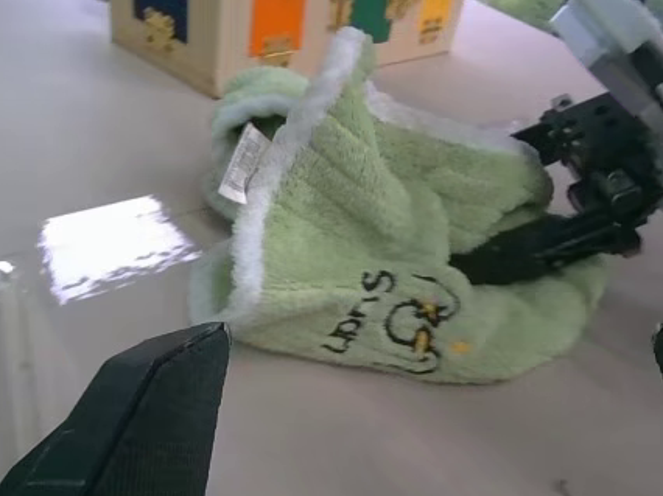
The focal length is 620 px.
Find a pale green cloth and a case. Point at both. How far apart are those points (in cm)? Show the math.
Pale green cloth: pixel (371, 188), depth ~ 23.2 cm
Case: pixel (207, 10), depth ~ 36.6 cm
Gap in the image plane ~ 17.1 cm
Depth gap = 36.6 - 23.2 = 13.4 cm
Straight-line distance = sqrt(gap in the image plane**2 + depth gap**2) = sqrt(17.1**2 + 13.4**2) = 21.7 cm
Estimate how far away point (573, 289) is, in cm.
27.9
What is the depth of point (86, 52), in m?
0.43
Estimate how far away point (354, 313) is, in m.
0.23
